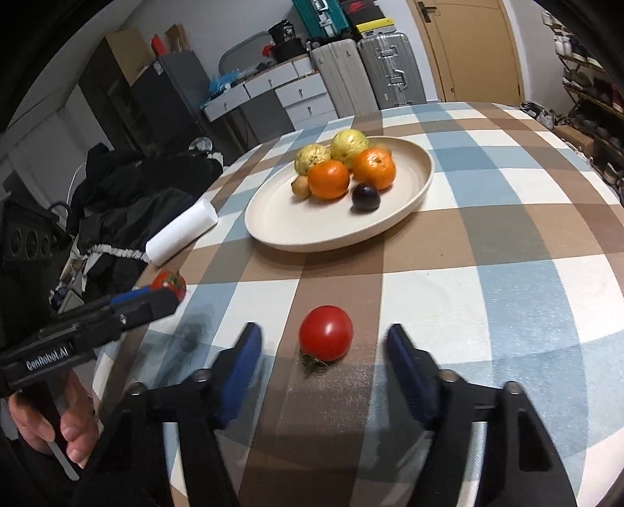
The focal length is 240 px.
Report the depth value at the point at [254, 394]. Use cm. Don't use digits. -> Fourteen centimetres.
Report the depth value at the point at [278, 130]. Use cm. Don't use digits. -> Two hundred thirty-one centimetres.
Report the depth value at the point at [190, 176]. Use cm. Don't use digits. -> Seventy-two centimetres.
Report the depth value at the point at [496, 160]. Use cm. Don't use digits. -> Twenty-one centimetres.
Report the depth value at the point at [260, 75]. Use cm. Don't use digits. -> One hundred fifty centimetres.
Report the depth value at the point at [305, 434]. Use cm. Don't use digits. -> Eleven centimetres.
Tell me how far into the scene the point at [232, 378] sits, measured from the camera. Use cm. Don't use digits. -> Eight centimetres.
